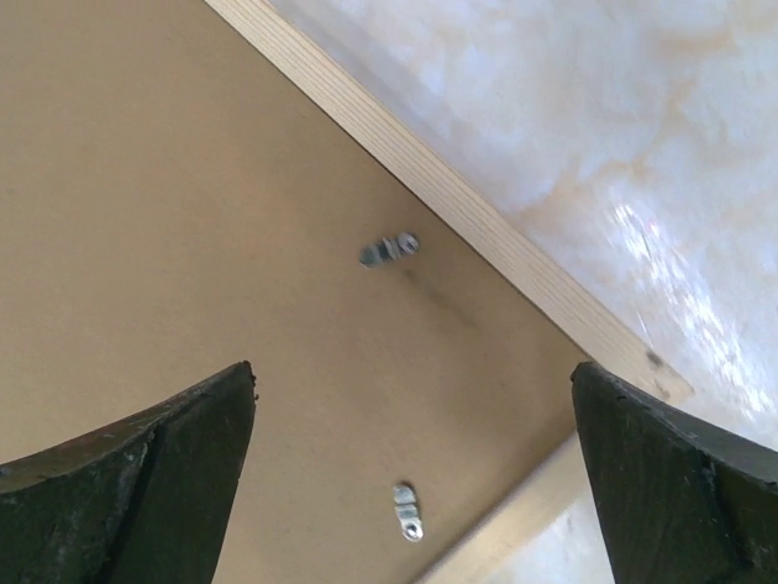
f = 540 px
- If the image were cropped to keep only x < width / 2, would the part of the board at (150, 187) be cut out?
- No.
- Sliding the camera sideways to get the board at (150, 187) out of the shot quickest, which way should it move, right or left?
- Right.
